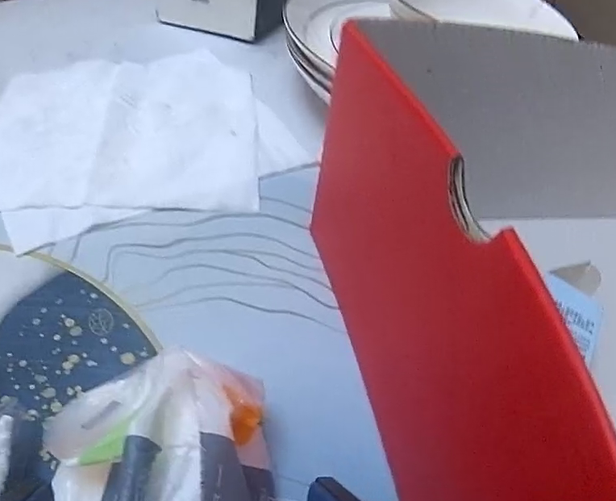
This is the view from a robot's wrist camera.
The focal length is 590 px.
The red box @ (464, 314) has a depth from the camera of 6.0 in.
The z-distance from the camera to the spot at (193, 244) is 10.6 in.
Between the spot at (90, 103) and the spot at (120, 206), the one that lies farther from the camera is the spot at (90, 103).
